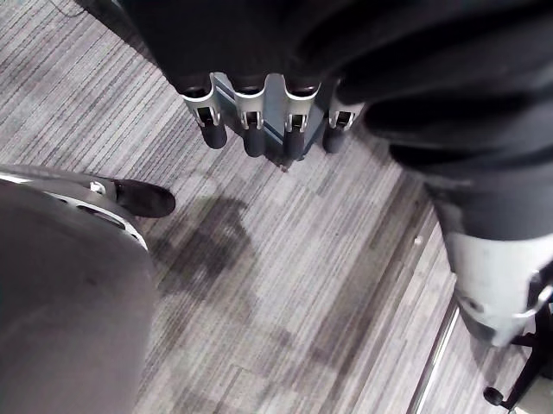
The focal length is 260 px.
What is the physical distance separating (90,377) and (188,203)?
0.461 m

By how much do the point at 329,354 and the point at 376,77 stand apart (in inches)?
30.48

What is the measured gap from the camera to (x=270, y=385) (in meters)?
0.649

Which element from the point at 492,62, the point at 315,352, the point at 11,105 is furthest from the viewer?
the point at 315,352

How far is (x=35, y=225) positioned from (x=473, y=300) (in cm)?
20.9

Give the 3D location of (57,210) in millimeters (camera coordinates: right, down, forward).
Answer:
(-140, -3, 162)

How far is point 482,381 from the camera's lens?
958 mm

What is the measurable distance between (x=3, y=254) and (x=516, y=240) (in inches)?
7.59

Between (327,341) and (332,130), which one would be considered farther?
(327,341)

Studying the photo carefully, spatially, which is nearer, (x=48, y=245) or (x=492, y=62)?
(x=492, y=62)

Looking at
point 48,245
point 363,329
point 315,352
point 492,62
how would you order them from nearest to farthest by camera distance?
point 492,62 → point 48,245 → point 315,352 → point 363,329

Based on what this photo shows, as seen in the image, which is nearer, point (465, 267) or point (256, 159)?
point (465, 267)

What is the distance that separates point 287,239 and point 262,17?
0.606m

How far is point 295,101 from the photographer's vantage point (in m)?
0.134

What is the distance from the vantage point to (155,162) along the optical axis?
0.544 m

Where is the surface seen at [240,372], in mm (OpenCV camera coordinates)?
(-103, 372, 620)

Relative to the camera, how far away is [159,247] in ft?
1.808

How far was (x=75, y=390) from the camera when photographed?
0.413 feet

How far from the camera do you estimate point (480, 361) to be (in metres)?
0.954

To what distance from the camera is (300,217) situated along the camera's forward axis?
2.205 ft

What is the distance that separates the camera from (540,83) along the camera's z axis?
0.165ft

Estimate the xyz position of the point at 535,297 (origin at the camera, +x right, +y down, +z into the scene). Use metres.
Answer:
(0.091, 0.030, 0.095)

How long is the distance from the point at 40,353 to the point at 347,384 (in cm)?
80.2
